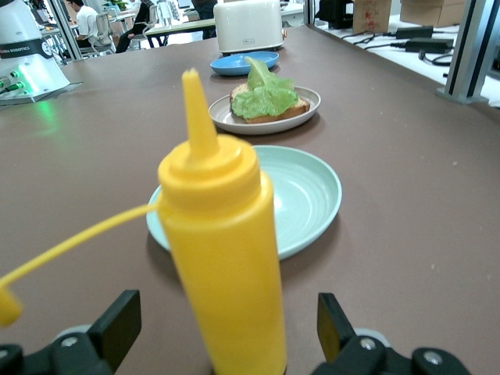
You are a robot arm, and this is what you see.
Judged from the camera's view, is the sentence 'the lettuce is not on the gripper's left' false or true?
true

If the yellow squeeze bottle at pixel 216,211 and the lettuce were towed in a line straight toward the camera, would the lettuce be in front?
no

If the gripper needs to reach the lettuce, does it go right or left from the camera's viewpoint?
right

